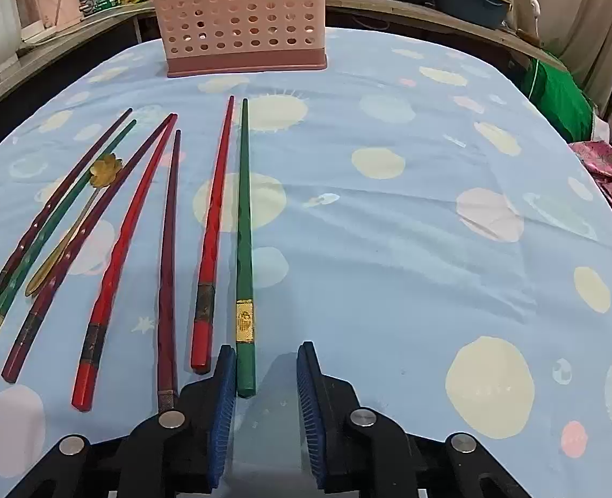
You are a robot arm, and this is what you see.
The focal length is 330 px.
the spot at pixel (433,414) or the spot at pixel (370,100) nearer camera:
The spot at pixel (433,414)
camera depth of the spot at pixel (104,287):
14 centimetres
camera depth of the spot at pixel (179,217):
17 centimetres
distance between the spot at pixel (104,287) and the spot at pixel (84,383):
5 centimetres
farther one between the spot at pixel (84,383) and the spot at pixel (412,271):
The spot at pixel (412,271)
